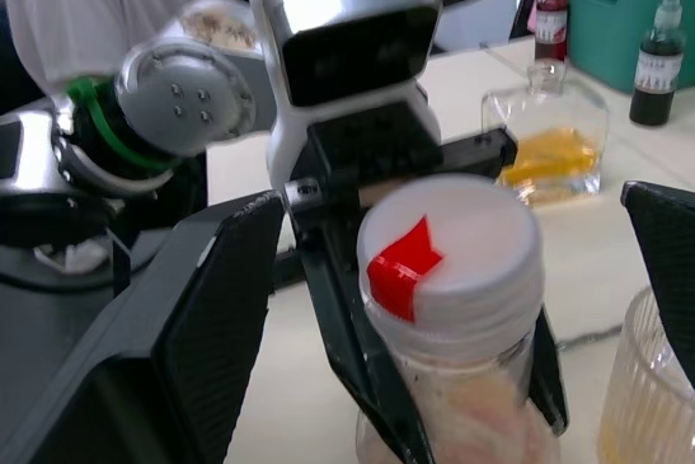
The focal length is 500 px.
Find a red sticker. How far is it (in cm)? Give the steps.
Position in the image: (397, 271)
Edge pixels: (384, 308), (426, 218)
Span in pixels = √((426 - 384)² + (308 - 218)²) = 99 px
Actual span ≈ 1.9 cm
Distance from the camera = focal length · actual span / span in pixels = 500 · 1.9 / 99 = 9.6 cm
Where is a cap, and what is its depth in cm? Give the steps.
Position in the image: (450, 257)
Edge pixels: (360, 276), (540, 261)
Span in pixels = √((540 - 360)² + (276 - 261)²) = 181 px
Actual span ≈ 3.5 cm
Distance from the camera = focal length · actual span / span in pixels = 500 · 3.5 / 181 = 9.7 cm
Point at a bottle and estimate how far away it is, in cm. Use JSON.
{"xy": [658, 57], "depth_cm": 47.3}
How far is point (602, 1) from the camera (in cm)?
54.5
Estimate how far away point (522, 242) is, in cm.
9.5
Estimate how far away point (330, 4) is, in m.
0.11
